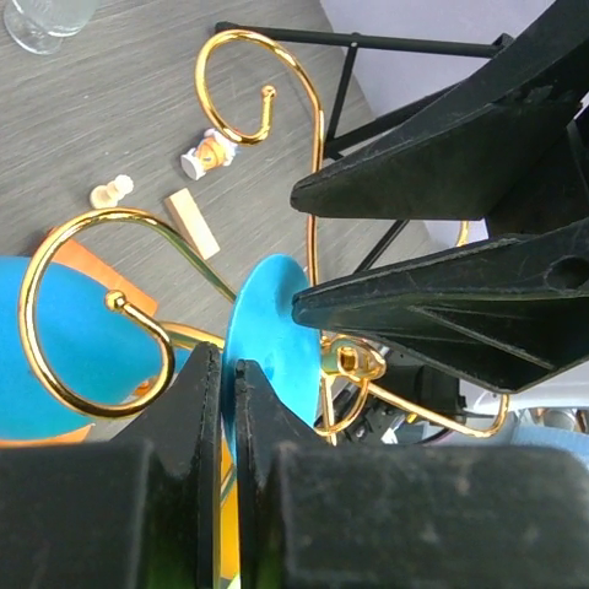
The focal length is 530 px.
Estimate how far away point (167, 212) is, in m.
0.555
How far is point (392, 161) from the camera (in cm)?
17.1
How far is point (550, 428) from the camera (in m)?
0.873
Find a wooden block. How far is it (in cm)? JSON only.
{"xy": [179, 203], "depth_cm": 55.0}
